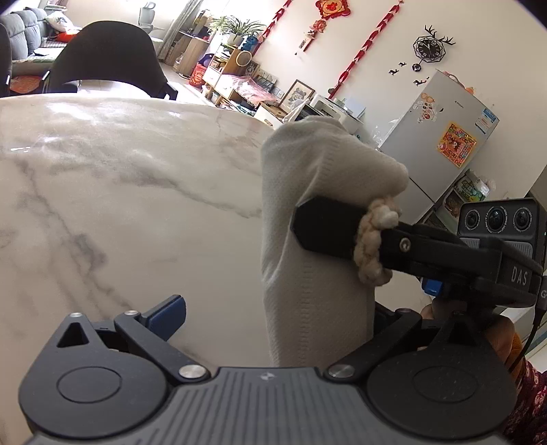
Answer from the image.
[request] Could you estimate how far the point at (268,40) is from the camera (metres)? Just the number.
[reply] 2.548
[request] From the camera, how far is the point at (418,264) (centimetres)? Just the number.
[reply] 8.4
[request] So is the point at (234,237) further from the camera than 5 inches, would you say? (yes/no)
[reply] yes
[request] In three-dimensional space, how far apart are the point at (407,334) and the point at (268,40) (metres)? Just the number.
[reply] 3.555
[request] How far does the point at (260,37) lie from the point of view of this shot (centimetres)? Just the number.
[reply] 258.5
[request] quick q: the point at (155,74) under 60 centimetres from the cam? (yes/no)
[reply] no
